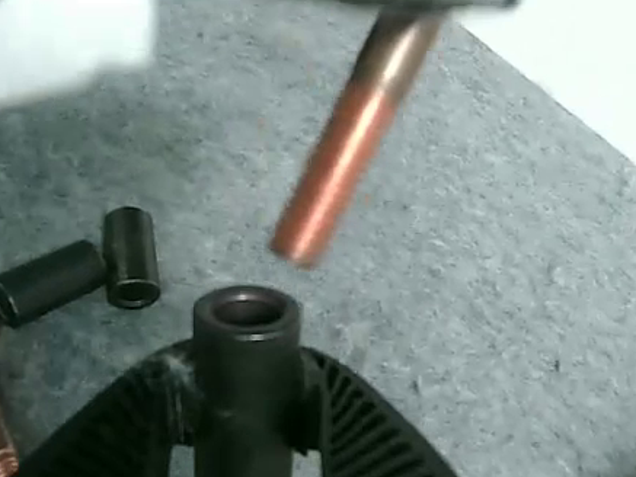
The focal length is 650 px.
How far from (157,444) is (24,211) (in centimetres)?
16.3

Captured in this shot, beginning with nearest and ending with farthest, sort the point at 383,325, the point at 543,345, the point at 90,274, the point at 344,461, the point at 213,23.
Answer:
1. the point at 344,461
2. the point at 90,274
3. the point at 383,325
4. the point at 543,345
5. the point at 213,23

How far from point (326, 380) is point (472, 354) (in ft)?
0.555

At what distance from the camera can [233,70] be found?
338 mm

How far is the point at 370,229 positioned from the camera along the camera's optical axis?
0.299 m

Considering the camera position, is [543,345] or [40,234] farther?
[543,345]

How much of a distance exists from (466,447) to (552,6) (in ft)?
1.055

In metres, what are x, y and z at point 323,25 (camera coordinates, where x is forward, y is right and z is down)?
(0.406, 0.003, -0.132)

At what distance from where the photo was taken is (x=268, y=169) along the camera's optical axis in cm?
29.8

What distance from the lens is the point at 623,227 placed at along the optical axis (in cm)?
38.4

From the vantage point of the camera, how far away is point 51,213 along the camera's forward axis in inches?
9.31

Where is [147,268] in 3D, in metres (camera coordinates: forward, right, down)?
(0.221, -0.058, 0.010)

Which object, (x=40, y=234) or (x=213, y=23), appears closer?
(x=40, y=234)

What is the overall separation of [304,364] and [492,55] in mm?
401

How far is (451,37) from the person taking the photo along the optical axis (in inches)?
18.28

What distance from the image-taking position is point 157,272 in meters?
0.227

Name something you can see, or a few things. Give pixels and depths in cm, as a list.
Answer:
- black sleeve (242, 455): 11.4 cm

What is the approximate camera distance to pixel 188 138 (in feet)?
0.954
